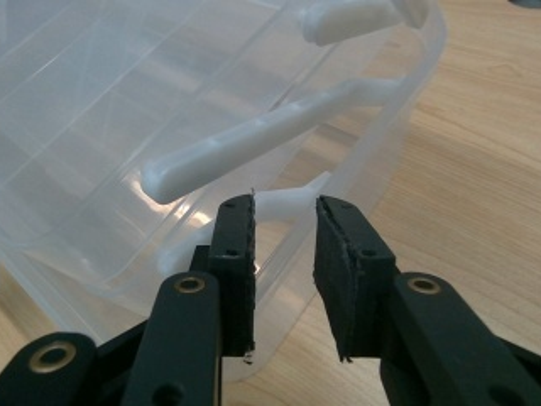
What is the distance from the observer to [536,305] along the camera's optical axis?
0.611 ft

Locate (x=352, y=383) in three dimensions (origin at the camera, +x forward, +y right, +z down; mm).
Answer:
(179, 39, 87)

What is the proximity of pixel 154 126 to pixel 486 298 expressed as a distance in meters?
0.24

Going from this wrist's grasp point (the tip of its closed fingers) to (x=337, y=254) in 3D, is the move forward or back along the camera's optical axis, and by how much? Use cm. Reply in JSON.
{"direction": "back", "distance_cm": 2.8}

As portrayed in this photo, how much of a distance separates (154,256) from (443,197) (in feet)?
0.59

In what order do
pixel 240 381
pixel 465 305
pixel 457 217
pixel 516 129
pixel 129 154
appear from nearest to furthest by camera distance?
pixel 465 305 < pixel 240 381 < pixel 457 217 < pixel 516 129 < pixel 129 154

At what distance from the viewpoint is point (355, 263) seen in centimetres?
7.6

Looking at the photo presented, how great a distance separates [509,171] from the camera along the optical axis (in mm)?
226

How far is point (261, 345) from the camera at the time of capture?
0.19m

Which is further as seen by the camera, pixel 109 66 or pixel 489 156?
pixel 109 66

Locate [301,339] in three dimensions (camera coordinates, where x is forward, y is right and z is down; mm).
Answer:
(191, 16, 71)

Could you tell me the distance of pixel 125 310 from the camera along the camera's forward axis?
211 mm

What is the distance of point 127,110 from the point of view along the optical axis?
0.966 ft

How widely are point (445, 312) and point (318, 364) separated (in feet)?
0.44

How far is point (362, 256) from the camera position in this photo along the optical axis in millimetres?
75

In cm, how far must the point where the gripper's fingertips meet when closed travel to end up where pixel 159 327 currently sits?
6.0

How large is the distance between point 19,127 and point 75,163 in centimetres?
7.7

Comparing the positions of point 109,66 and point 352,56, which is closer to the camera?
point 352,56

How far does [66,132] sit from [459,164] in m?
0.29

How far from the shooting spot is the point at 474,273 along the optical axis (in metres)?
0.20

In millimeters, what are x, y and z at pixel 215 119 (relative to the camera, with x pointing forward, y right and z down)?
(277, -42, -63)

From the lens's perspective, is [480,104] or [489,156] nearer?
[489,156]

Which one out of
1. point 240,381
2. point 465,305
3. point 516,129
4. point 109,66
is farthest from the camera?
point 109,66

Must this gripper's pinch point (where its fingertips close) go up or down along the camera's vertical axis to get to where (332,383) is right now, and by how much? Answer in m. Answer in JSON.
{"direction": "down", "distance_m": 0.081}

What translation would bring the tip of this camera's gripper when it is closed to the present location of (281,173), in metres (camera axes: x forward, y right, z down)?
(0.134, 0.003, -0.026)

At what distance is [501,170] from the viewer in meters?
0.23
